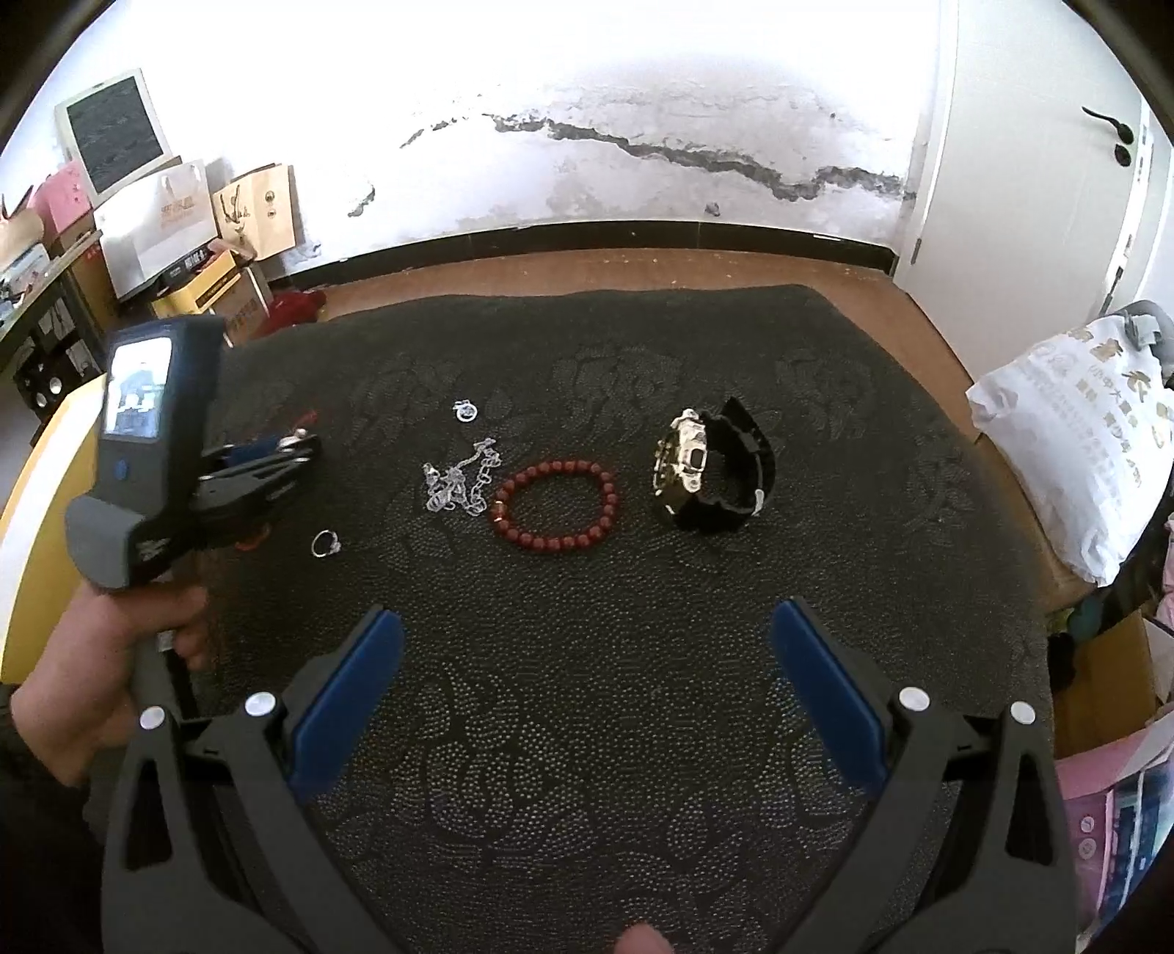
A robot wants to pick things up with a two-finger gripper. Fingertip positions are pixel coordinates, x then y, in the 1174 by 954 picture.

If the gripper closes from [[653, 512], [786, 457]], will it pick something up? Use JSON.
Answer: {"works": true}

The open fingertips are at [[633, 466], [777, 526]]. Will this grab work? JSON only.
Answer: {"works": true}

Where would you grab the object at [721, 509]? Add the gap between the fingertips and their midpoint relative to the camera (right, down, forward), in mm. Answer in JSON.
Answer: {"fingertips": [[641, 495], [775, 442]], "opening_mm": 89, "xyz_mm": [67, -8, 239]}

